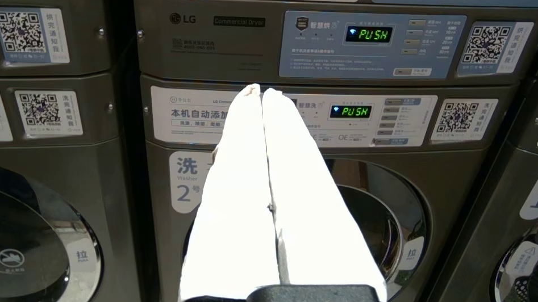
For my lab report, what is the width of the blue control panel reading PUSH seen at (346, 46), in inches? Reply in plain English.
The span of the blue control panel reading PUSH seen at (346, 46) from edge to edge is 4.0 in.
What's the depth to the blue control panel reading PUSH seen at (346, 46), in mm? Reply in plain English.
In camera coordinates, the blue control panel reading PUSH seen at (346, 46) has a depth of 572 mm.
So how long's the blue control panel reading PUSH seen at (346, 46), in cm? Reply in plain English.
The longest measurement of the blue control panel reading PUSH seen at (346, 46) is around 28.0 cm.
